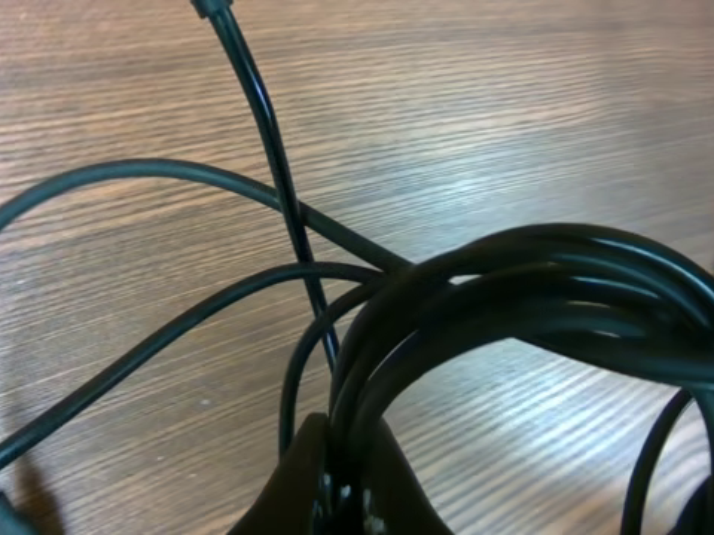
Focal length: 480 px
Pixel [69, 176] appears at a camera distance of 17 cm.
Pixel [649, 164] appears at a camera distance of 31 cm.
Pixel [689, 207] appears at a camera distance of 33 cm.
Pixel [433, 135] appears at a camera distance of 23 cm.
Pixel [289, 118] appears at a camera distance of 20 cm.
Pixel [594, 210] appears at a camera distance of 29 cm.
